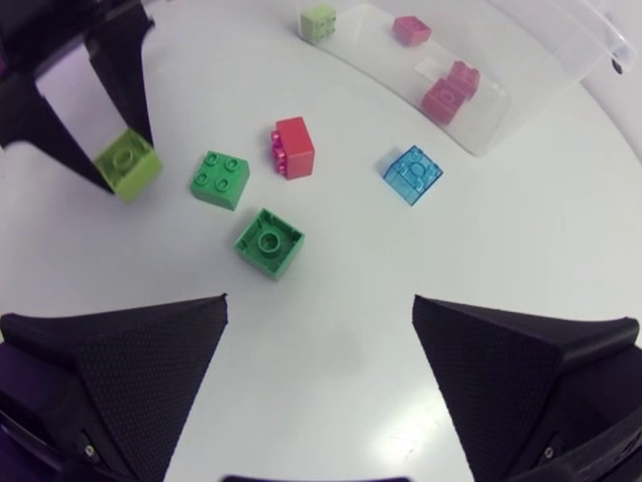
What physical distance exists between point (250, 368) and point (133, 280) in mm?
103

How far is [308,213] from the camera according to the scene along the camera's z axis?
21.3 cm

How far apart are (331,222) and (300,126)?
7.0 centimetres

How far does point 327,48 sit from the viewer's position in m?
0.260

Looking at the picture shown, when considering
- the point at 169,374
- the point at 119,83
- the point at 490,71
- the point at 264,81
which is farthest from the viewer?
the point at 264,81

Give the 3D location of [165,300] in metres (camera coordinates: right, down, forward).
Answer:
(-0.105, 0.041, 0.185)

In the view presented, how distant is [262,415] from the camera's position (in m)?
0.170

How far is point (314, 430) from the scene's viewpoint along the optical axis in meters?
0.171

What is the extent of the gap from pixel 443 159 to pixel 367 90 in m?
0.094

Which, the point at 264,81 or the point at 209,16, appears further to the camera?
the point at 209,16

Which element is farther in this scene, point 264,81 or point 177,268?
point 264,81

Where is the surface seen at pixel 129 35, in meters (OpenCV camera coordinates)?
(-0.096, -0.100, 0.102)

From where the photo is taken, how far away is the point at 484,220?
22.6cm

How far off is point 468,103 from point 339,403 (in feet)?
0.786

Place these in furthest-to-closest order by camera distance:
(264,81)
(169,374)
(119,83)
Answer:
(264,81), (119,83), (169,374)

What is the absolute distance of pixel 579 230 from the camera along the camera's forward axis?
0.780 feet

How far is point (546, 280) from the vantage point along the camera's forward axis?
21.7cm

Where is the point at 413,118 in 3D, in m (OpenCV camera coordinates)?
(0.084, -0.110, 0.250)

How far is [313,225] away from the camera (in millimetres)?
211

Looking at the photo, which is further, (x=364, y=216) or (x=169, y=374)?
(x=364, y=216)

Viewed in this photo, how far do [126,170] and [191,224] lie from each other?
68 mm

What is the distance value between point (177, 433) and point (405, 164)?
0.686 feet

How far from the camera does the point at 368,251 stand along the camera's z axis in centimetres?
20.9
